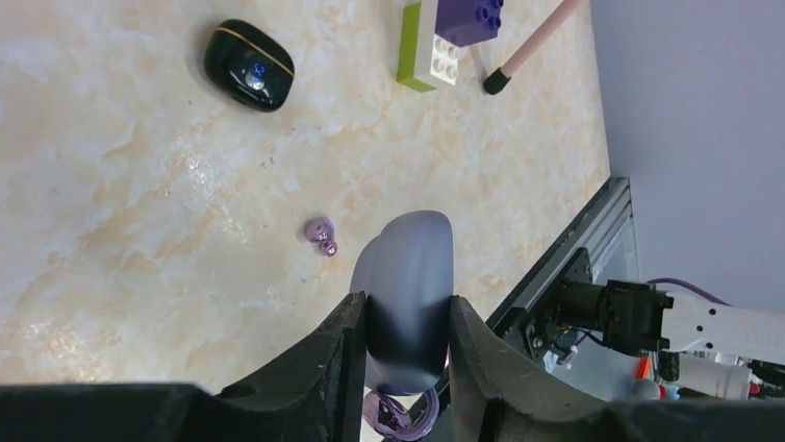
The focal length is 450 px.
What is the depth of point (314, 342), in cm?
10.2
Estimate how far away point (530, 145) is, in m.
0.551
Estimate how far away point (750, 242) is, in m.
0.728
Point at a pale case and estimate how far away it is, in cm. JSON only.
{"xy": [409, 281], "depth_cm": 13.6}
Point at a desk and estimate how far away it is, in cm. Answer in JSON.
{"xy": [114, 209], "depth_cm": 24.1}
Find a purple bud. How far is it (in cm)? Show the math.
Location: (320, 234)
Edges: (309, 220), (336, 248)
Apparent size = sqrt((336 - 309)**2 + (248 - 220)**2) = 39 px
Actual size ~ 2.9 cm
Depth = focal length * actual size / apparent size = 450 * 2.9 / 39 = 33.5 cm
